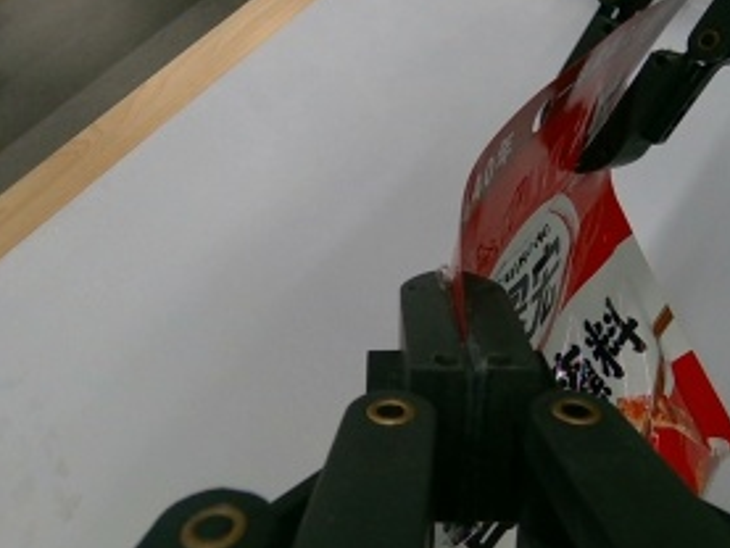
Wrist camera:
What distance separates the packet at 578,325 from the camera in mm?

197

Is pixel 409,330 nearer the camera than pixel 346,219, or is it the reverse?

pixel 409,330

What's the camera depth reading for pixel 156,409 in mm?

309

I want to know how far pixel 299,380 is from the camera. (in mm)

303

